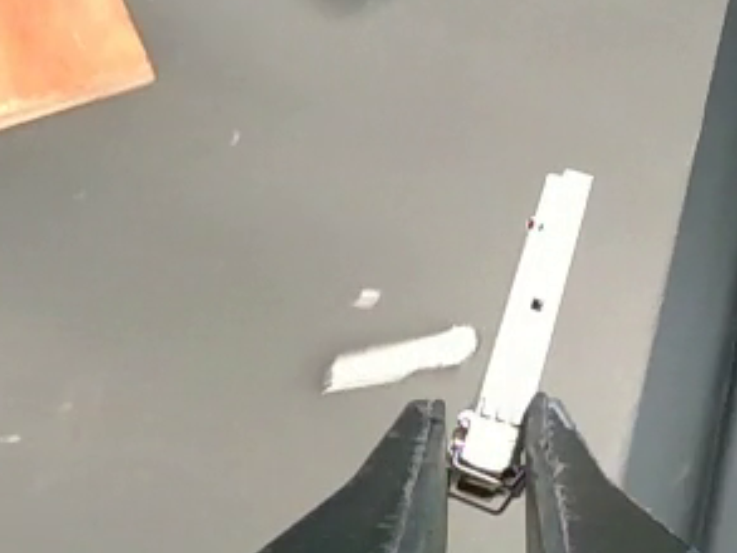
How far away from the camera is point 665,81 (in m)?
0.455

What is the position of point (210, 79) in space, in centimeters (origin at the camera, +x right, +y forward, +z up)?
(-6.7, 43.6, 8.5)

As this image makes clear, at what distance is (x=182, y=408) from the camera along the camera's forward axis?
384 mm

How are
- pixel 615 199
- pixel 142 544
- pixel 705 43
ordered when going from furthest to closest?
pixel 705 43 > pixel 615 199 > pixel 142 544

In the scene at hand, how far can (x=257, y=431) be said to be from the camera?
1.254ft

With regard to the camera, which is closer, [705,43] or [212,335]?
[212,335]

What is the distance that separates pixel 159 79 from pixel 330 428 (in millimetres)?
169

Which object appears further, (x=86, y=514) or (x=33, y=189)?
(x=33, y=189)

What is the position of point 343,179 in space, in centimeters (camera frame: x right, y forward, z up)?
(-1.0, 42.4, 4.1)

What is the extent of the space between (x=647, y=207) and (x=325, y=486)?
0.187m

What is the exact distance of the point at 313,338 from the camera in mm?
397

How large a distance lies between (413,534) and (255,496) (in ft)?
0.950

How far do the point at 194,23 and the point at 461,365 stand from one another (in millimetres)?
192

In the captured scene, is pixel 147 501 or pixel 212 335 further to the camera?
pixel 212 335

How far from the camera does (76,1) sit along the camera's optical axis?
1.423 feet

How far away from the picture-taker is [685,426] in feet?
1.309

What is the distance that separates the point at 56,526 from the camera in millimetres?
365

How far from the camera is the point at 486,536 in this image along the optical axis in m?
0.373

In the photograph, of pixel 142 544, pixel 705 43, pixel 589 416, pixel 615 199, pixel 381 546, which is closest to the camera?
pixel 381 546

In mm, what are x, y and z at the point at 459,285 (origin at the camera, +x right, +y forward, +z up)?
(38, 410, -4)

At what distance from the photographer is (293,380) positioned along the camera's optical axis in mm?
391

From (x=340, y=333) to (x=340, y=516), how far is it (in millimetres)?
301
